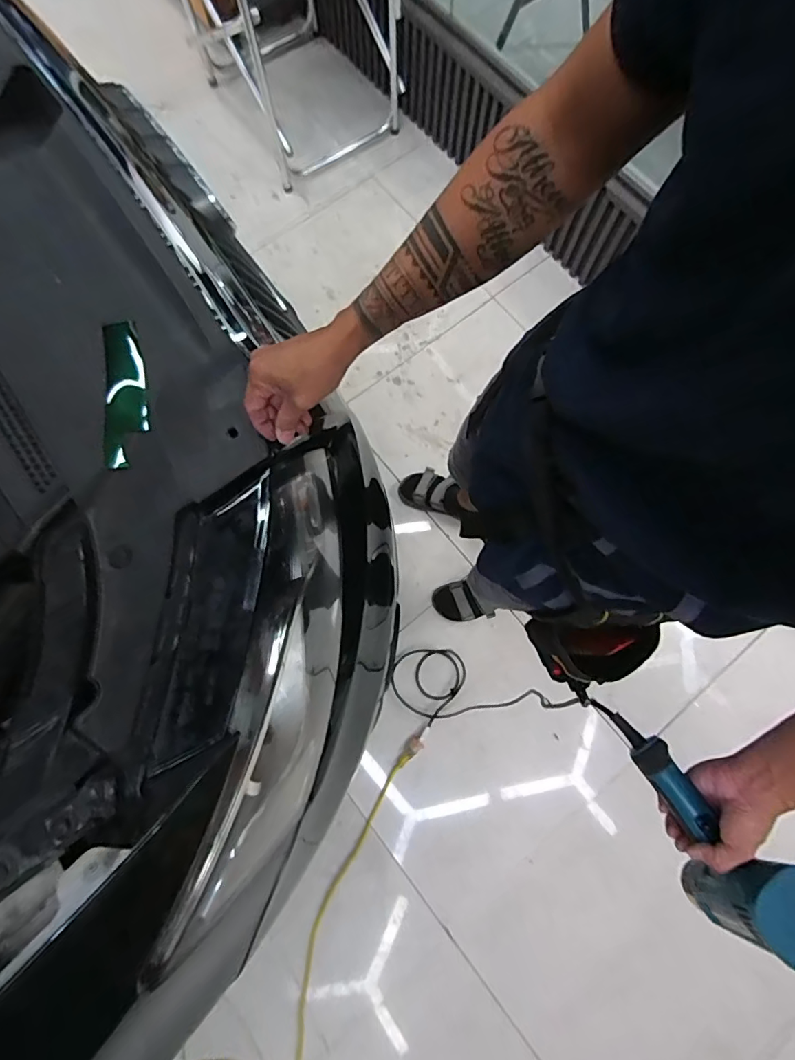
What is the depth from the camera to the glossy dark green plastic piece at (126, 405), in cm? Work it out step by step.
Opposite edges: (126, 321), (127, 468)
True size across the view ≈ 14.6 cm
Size in the image = √((127 − 126)² + (468 − 321)²) = 147 px
Focal length ≈ 490 px
Distance = focal length × true size ÷ size in the image = 490 × 14.6 ÷ 147 = 48.7 cm
